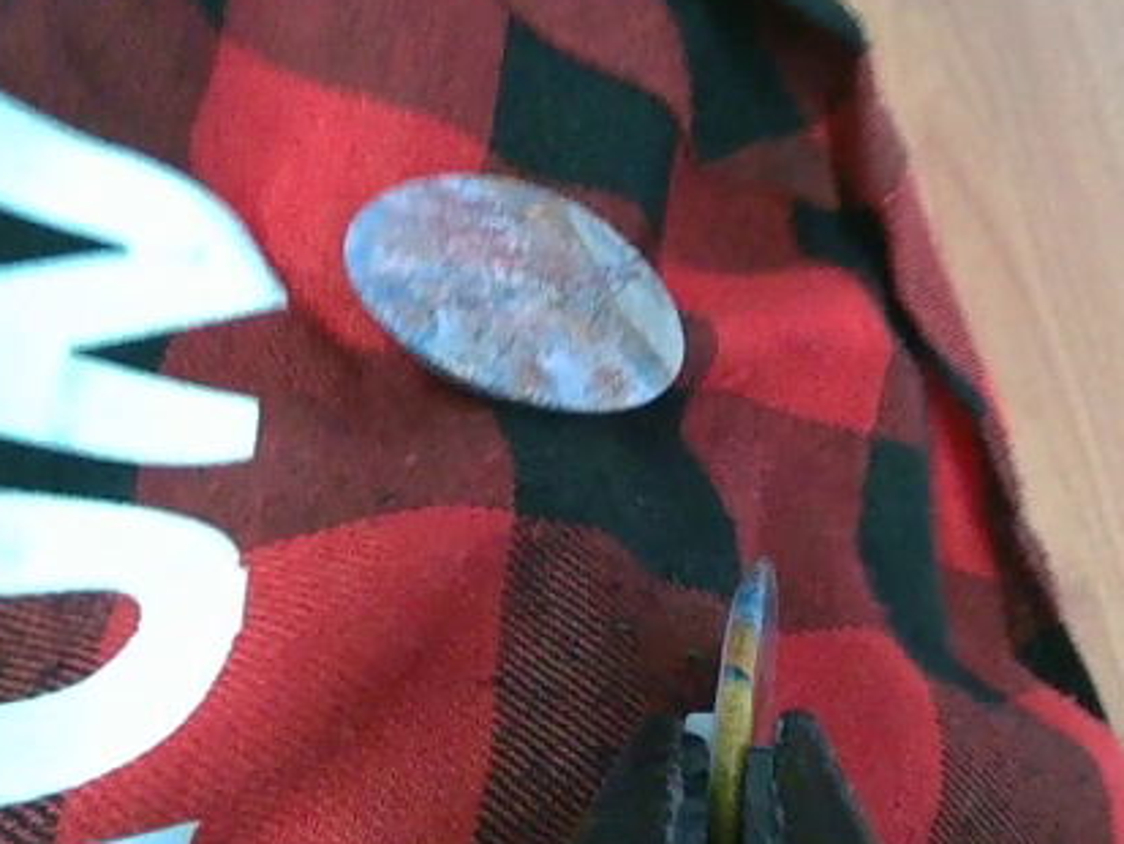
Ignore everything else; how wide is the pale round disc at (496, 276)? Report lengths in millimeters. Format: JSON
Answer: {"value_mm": 48}
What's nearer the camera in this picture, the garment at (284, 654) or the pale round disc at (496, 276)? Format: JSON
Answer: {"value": "garment"}
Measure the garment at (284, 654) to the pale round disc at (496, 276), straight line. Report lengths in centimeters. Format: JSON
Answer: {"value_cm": 6.1}
